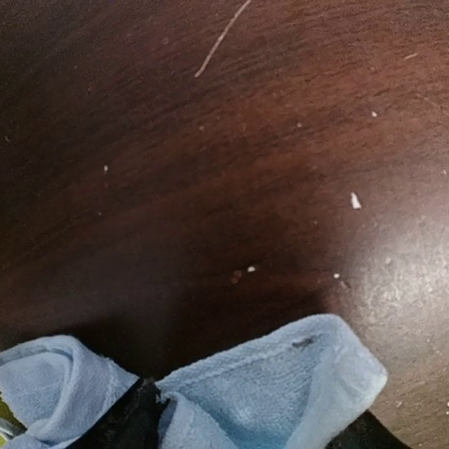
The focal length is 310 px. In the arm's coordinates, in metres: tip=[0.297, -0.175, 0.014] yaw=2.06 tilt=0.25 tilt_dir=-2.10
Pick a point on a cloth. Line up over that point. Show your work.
Cloth: pixel (285, 390)
Going straight down, the gripper lands at: (237, 396)
Gap right in the picture ≈ 0.015 m
Gap up in the picture ≈ 0.008 m
Picture right, in the arm's axes = (cos(yaw), sin(yaw)) = (cos(2.06), sin(2.06)) = (-0.470, 0.883)
Picture up, in the arm's axes = (-sin(yaw), cos(yaw)) = (-0.883, -0.470)
Move = gap right × picture right + gap up × picture up = 0.015 × (-0.470, 0.883) + 0.008 × (-0.883, -0.470) = (-0.014, 0.009) m
New position = tip + move = (0.297, -0.175) + (-0.014, 0.009) = (0.283, -0.166) m
Distance to move = √((-0.014)² + 0.009²) = 0.017 m
Lined up to begin with (within 0.02 m)? 0.017 < 0.02, so yes
